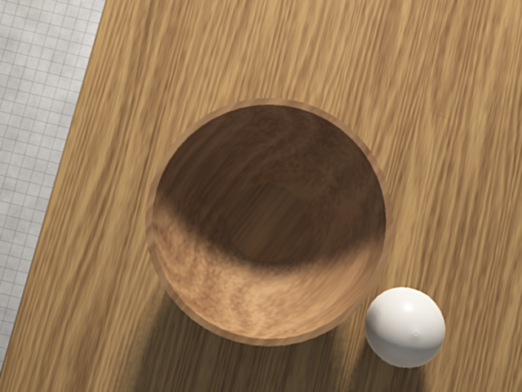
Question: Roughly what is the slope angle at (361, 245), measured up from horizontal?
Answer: 57 deg

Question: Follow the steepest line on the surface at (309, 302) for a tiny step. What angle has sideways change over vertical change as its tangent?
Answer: 36 deg

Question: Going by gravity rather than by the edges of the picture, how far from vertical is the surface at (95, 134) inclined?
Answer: 90 deg

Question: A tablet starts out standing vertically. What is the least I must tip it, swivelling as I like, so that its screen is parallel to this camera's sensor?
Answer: 85 deg

